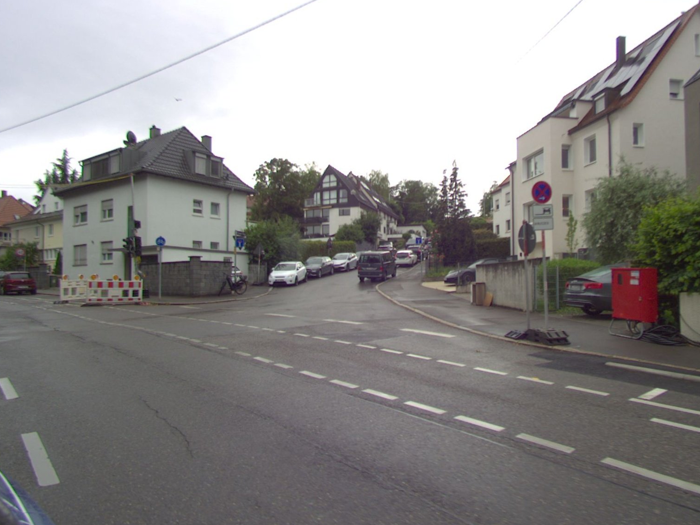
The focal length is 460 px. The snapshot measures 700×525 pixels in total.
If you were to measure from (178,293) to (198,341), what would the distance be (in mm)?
15112

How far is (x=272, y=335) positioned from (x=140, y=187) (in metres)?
24.9

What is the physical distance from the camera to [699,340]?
7473 millimetres

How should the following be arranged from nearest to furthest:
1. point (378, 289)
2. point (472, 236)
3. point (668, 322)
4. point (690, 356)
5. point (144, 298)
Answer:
point (690, 356), point (668, 322), point (144, 298), point (378, 289), point (472, 236)

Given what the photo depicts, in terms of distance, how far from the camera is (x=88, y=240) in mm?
35832

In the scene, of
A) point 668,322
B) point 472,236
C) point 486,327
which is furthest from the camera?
point 472,236

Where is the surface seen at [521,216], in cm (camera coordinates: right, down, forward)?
(1177, -306, 3097)

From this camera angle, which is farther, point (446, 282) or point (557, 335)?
point (446, 282)

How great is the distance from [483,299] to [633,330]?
8.03 m

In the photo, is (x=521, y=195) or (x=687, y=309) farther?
(x=521, y=195)

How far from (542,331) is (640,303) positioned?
2115mm

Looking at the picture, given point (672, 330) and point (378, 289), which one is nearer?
point (672, 330)

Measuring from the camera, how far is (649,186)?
13752 millimetres

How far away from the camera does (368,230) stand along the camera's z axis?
57826 mm

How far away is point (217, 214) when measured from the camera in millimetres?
35254

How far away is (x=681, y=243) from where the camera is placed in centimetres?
794

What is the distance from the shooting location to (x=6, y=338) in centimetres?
1123

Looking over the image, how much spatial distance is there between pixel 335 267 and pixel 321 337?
1184 inches

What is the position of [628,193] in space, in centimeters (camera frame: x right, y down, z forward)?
(931, -225, 1486)

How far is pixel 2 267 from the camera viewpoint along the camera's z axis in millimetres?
48532

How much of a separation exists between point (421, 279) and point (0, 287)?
2659cm

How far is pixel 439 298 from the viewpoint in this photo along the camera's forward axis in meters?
20.5

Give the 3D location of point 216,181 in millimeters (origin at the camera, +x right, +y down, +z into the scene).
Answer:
(-9795, -5816, 34895)
